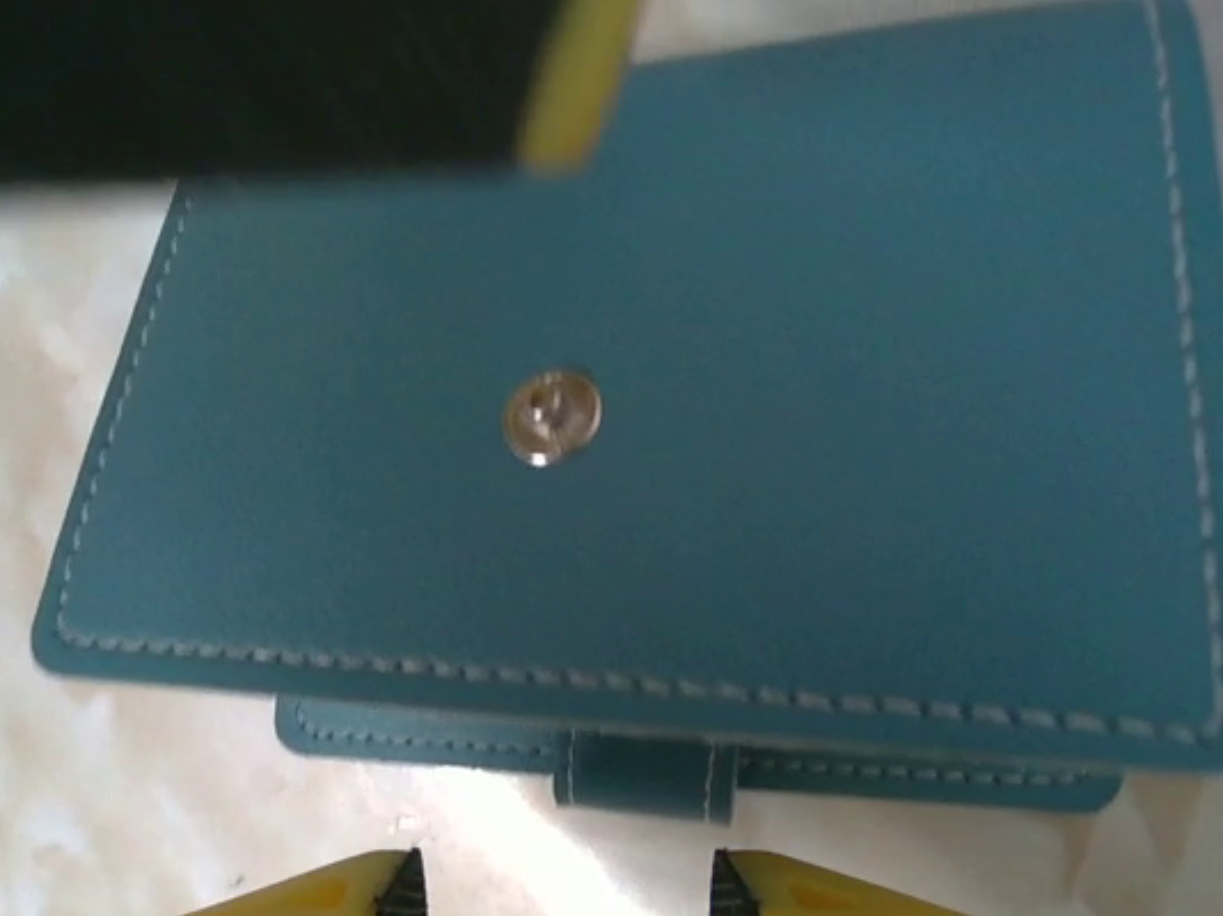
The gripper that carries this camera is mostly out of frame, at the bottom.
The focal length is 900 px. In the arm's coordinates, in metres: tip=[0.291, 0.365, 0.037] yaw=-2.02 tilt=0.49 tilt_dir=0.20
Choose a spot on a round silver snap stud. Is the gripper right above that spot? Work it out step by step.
Round silver snap stud: pixel (550, 417)
Going straight down, the gripper lands at: (628, 811)
Gap right in the picture ~ 0.001 m
Gap up in the picture ~ 0.048 m
Picture right, in the arm's axes = (cos(yaw), sin(yaw)) = (cos(-2.02), sin(-2.02)) = (-0.434, -0.901)
Picture up, in the arm's axes = (-sin(yaw), cos(yaw)) = (0.901, -0.434)
Move = gap right * picture right + gap up * picture up = 0.001 * (-0.434, -0.901) + 0.048 * (0.901, -0.434) = (0.043, -0.022) m
New position = tip + move = (0.291, 0.365) + (0.043, -0.022) = (0.334, 0.343) m
Distance to move = sqrt(0.043**2 + (-0.022)**2) = 0.048 m
Lined up (within 0.02 m)? 0.048 >= 0.02, so no
